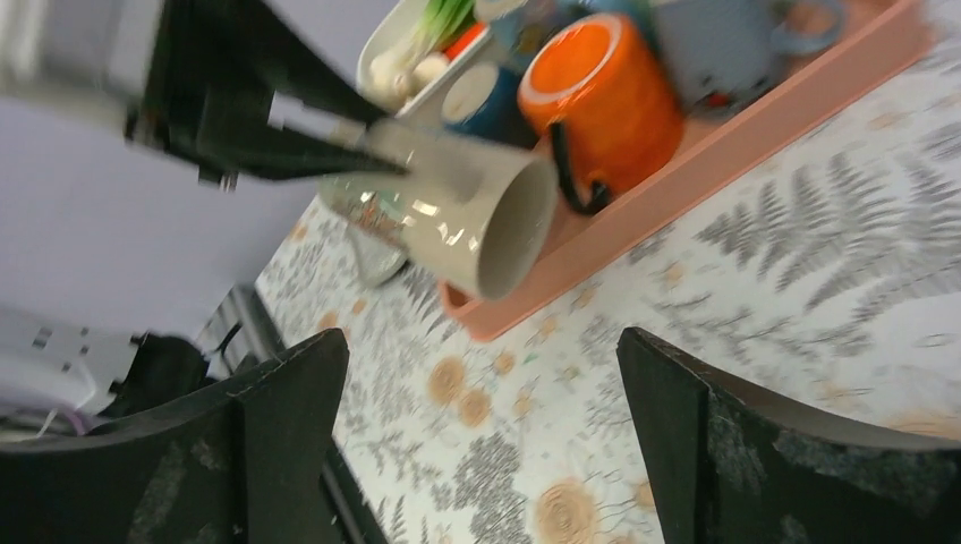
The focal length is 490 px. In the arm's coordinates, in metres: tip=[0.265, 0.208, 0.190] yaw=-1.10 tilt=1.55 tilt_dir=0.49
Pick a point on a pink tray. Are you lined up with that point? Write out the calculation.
Pink tray: at (885, 40)
Where the gripper would land, going straight down: (681, 475)
Error right in the picture ≈ 0.177 m
Error up in the picture ≈ 0.191 m
Picture right, in the arm's axes = (cos(yaw), sin(yaw)) = (cos(-1.10), sin(-1.10)) = (0.454, -0.891)
Picture up, in the arm's axes = (-sin(yaw), cos(yaw)) = (0.891, 0.454)
Move = error right × picture right + error up × picture up = 0.177 × (0.454, -0.891) + 0.191 × (0.891, 0.454) = (0.251, -0.071) m
Target = tip + move = (0.265, 0.208) + (0.251, -0.071) = (0.516, 0.137) m
Distance to move = √(0.251² + (-0.071)²) = 0.261 m
Lined up (within 0.02 m)? 0.261 ≥ 0.02, so no
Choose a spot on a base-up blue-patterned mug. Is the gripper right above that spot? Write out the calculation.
Base-up blue-patterned mug: at (729, 42)
Where the gripper would land, going straight down: (681, 475)
Error right in the picture ≈ 0.108 m
Error up in the picture ≈ 0.199 m
Picture right, in the arm's axes = (cos(yaw), sin(yaw)) = (cos(-1.10), sin(-1.10)) = (0.454, -0.891)
Picture up, in the arm's axes = (-sin(yaw), cos(yaw)) = (0.891, 0.454)
Move = error right × picture right + error up × picture up = 0.108 × (0.454, -0.891) + 0.199 × (0.891, 0.454) = (0.226, -0.006) m
Target = tip + move = (0.265, 0.208) + (0.226, -0.006) = (0.491, 0.202) m
Distance to move = √(0.226² + (-0.006)²) = 0.226 m
Lined up (within 0.02 m)? 0.226 ≥ 0.02, so no
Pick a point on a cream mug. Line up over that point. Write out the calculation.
Cream mug: at (461, 212)
Where the gripper would land, going straight down: (681, 475)
Error right in the picture ≈ -0.034 m
Error up in the picture ≈ 0.097 m
Picture right, in the arm's axes = (cos(yaw), sin(yaw)) = (cos(-1.10), sin(-1.10)) = (0.454, -0.891)
Picture up, in the arm's axes = (-sin(yaw), cos(yaw)) = (0.891, 0.454)
Move = error right × picture right + error up × picture up = -0.034 × (0.454, -0.891) + 0.097 × (0.891, 0.454) = (0.071, 0.074) m
Target = tip + move = (0.265, 0.208) + (0.071, 0.074) = (0.336, 0.282) m
Distance to move = √(0.071² + 0.074²) = 0.103 m
Lined up to begin with (within 0.02 m)? 0.103 ≥ 0.02, so no
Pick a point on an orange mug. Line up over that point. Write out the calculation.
Orange mug: at (595, 96)
Where the gripper would land, going straight down: (681, 475)
Error right in the picture ≈ 0.033 m (measured parallel to the ground, though from here the point appears left of the landing spot)
Error up in the picture ≈ 0.186 m
Picture right, in the arm's axes = (cos(yaw), sin(yaw)) = (cos(-1.10), sin(-1.10)) = (0.454, -0.891)
Picture up, in the arm's axes = (-sin(yaw), cos(yaw)) = (0.891, 0.454)
Move = error right × picture right + error up × picture up = 0.033 × (0.454, -0.891) + 0.186 × (0.891, 0.454) = (0.181, 0.055) m
Target = tip + move = (0.265, 0.208) + (0.181, 0.055) = (0.446, 0.263) m
Distance to move = √(0.181² + 0.055²) = 0.189 m
Lined up to begin with (within 0.02 m)? 0.189 ≥ 0.02, so no
